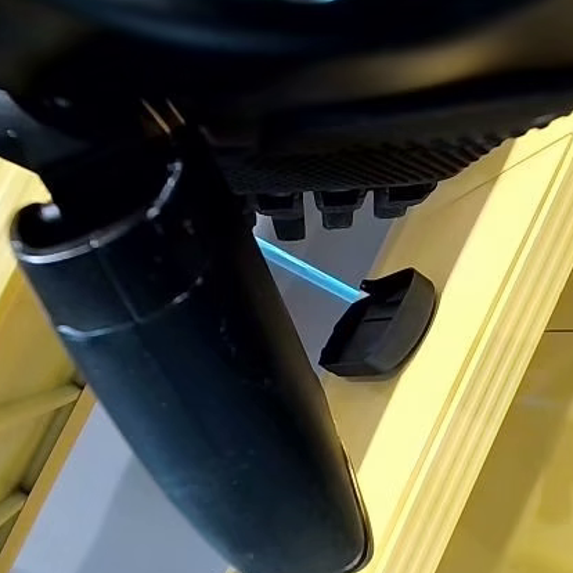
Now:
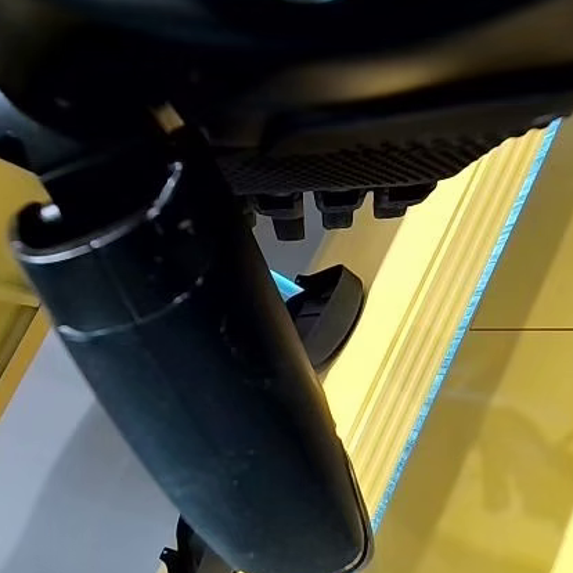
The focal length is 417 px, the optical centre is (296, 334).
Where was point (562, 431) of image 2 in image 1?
out of view
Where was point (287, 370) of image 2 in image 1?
on the gripper
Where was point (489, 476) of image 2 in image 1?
[570, 489]
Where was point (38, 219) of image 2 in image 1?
on the gripper
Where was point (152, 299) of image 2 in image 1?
on the gripper
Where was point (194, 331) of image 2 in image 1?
on the gripper
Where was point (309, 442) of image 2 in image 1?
on the gripper
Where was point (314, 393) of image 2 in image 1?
on the gripper
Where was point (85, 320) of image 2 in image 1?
on the gripper
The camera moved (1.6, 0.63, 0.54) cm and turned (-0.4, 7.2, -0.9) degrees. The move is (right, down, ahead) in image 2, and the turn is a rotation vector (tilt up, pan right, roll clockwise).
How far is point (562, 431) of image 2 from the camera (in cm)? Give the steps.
In image 1: out of view, so can't triangulate
Depth ≈ 56.2 cm
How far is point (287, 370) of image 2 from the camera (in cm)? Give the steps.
In image 1: it moves with the camera, so can't triangulate
Depth ≈ 7.7 cm
